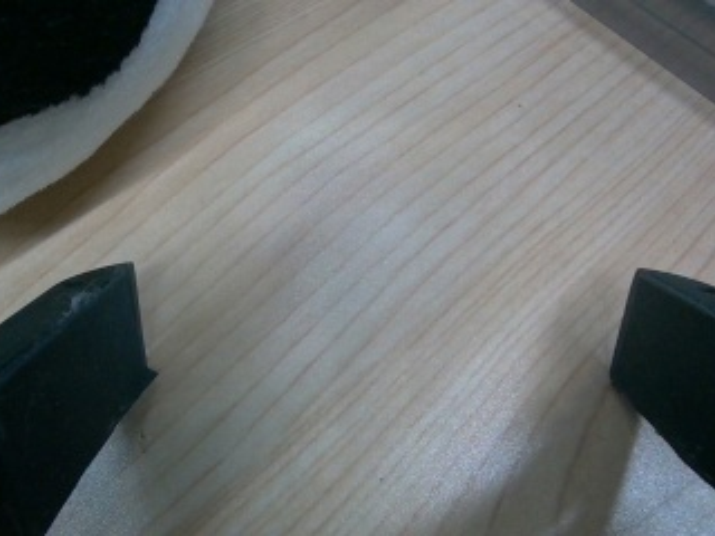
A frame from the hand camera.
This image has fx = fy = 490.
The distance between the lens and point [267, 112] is 0.123 meters.
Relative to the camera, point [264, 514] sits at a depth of 0.084 meters.
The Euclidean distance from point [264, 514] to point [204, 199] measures 0.068 meters.
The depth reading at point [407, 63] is 0.132 meters.
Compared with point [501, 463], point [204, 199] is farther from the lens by 0.021 meters.
